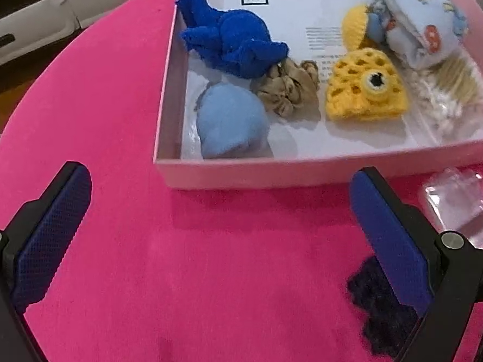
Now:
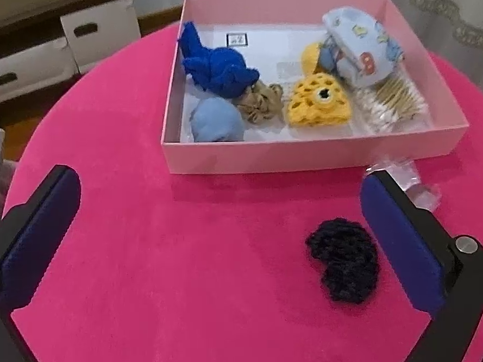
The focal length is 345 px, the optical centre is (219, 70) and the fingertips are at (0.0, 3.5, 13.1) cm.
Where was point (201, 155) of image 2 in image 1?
[210, 172]
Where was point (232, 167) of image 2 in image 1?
[251, 182]
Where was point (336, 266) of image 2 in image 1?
[383, 318]
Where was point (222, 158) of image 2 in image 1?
[237, 178]
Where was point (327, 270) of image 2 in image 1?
[370, 322]
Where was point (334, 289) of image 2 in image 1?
[377, 344]
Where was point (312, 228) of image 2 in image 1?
[354, 267]
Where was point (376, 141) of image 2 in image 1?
[443, 148]
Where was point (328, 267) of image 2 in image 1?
[373, 318]
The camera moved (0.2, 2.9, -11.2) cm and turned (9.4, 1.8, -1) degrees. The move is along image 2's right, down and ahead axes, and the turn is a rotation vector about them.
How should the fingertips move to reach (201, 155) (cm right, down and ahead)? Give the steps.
Match in image 1: (210, 172)
Lens distortion: small
Corrected for the turn = (210, 172) rotated by (-9.4, -1.8, 1) degrees = (196, 237)
Disparity in y = 237 - 155 = 82 px
Pixels from centre = 237 - 70 = 167 px
Depth = (focal length * move down - pixels from centre * move ahead) / disparity = (345 * 2.9 - 167 * (-11.2)) / 82 = (1000.5 - (-1870.4)) / 82 = 2870.9 / 82 = 35.0 cm
Right of the camera = (x - centre x) * depth / focal length = (201 - 219) * 35.0 / 345 = -1.8 cm
Down from the camera = (y - centre y) * depth / focal length = (155 - 70) * 35.0 / 345 = 8.6 cm
From the fingertips = (right, down, depth) - fingertips = (-1.8, 8.6, 35.0) - (0.0, 3.5, 13.1) = (-1.8, 5.1, 21.9) cm
Between the fingers? no
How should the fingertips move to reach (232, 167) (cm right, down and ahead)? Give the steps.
Match in image 1: (251, 182)
Lens distortion: small
Corrected for the turn = (251, 182) rotated by (-9.4, -1.8, 1) degrees = (239, 249)
Disparity in y = 249 - 167 = 82 px
Pixels from centre = 249 - 70 = 179 px
Depth = (focal length * move down - pixels from centre * move ahead) / disparity = (345 * 2.9 - 179 * (-11.2)) / 82 = (1000.5 - (-2004.8)) / 82 = 3005.3 / 82 = 36.7 cm
Right of the camera: about 1.4 cm
Down from the camera: about 10.6 cm
From the fingertips = (right, down, depth) - fingertips = (1.4, 10.6, 36.7) - (0.0, 3.5, 13.1) = (1.4, 7.1, 23.6) cm
Between the fingers? no
